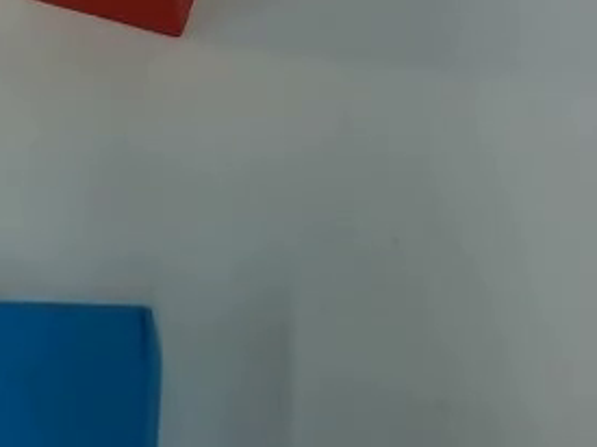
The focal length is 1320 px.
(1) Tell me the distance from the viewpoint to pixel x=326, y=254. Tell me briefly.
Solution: The z-distance from the camera to pixel x=326, y=254 is 36.9 centimetres.
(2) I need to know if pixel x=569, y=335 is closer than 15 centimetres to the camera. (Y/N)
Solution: N
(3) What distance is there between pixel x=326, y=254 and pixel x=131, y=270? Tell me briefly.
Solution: The distance from pixel x=326, y=254 to pixel x=131, y=270 is 5.4 centimetres.
